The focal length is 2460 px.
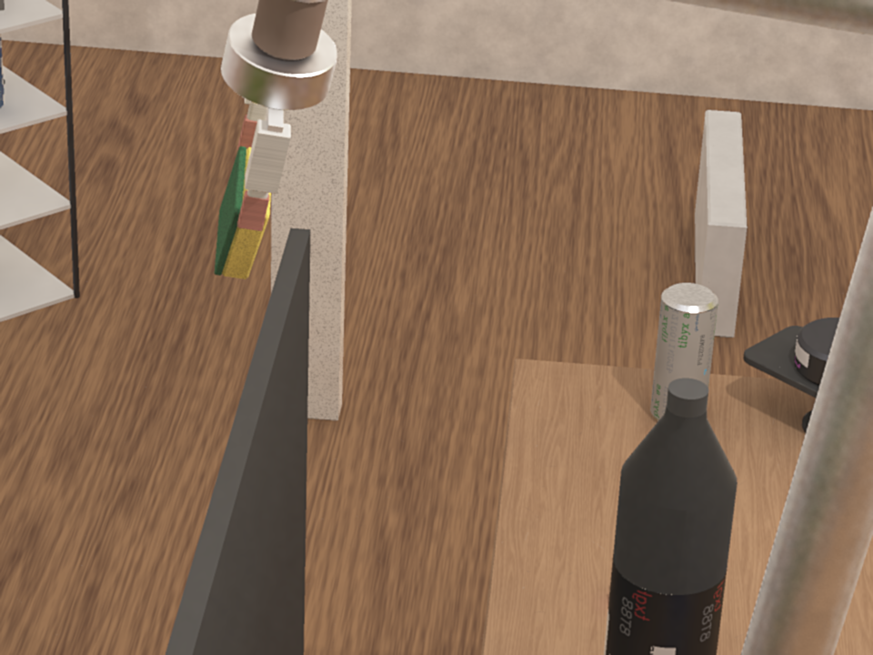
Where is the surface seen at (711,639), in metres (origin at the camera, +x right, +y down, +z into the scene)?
(0.212, 0.241, 1.900)

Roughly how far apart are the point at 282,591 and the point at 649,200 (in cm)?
201.5

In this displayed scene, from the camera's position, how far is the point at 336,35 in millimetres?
3323

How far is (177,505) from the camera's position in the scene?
343.1 cm

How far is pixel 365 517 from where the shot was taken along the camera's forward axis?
3425 mm

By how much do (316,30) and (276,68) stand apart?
4.1cm

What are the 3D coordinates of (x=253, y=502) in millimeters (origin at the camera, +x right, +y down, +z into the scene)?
(-158, 151, 2122)

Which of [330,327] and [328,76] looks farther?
[330,327]

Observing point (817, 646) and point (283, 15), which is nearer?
point (817, 646)

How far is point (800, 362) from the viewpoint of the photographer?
2313mm

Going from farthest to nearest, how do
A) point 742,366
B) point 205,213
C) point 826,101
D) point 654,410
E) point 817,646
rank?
point 826,101 → point 205,213 → point 742,366 → point 654,410 → point 817,646

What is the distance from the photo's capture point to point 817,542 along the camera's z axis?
1600mm

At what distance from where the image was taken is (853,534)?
1595 millimetres

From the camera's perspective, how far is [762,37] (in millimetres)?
4607

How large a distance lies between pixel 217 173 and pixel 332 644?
4.447 feet

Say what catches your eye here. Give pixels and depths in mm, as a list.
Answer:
- bottle [672, 535]: 1831 mm

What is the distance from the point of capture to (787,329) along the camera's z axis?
7.862 feet

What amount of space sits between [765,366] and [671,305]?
119 mm
